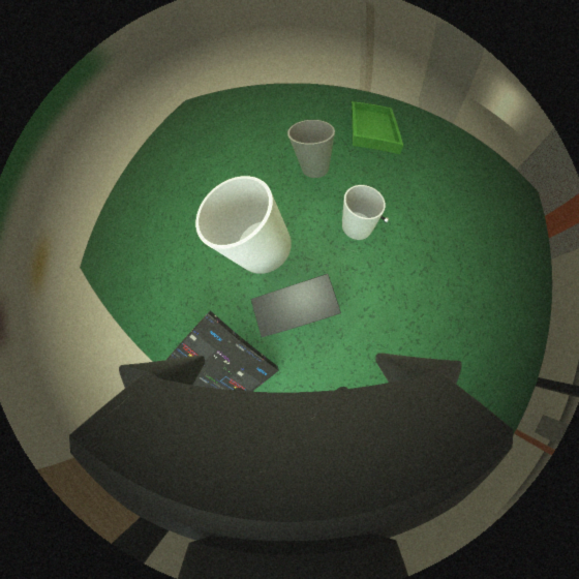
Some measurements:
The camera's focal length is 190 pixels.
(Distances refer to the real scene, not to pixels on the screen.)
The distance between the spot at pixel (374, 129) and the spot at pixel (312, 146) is 0.290 m.
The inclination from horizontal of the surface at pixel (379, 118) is 2°.
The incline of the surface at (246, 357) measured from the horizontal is 32°.
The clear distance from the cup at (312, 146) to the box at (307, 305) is 0.229 m.
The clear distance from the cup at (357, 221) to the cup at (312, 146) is 0.100 m.
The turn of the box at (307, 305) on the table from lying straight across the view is 17°.
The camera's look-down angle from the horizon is 77°.
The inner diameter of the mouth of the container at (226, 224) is 0.107 m.
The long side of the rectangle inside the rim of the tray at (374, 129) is 0.195 m.
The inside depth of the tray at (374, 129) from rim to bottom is 0.026 m.
